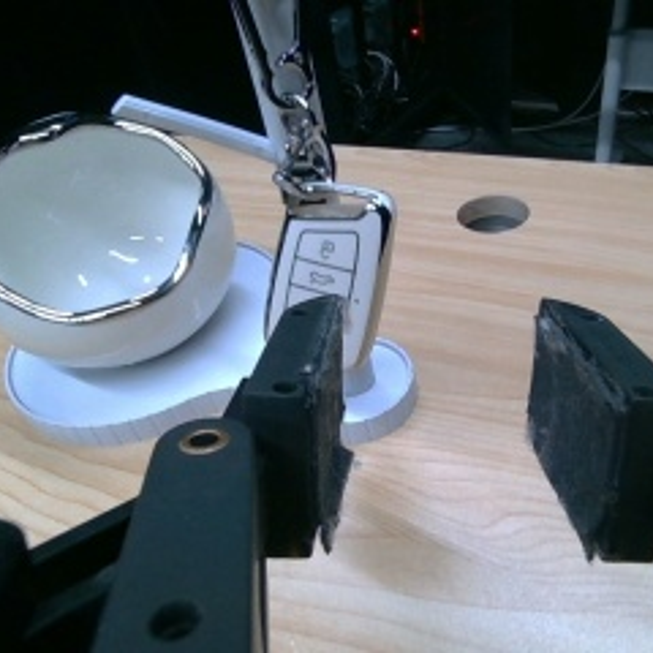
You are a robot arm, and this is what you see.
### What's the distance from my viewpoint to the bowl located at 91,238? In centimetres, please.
34 centimetres, roughly.

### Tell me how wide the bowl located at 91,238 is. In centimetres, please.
That'd be about 13 centimetres.

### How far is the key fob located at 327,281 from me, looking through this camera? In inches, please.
Maybe 8 inches.

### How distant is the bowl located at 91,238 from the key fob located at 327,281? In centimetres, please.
That's roughly 21 centimetres.

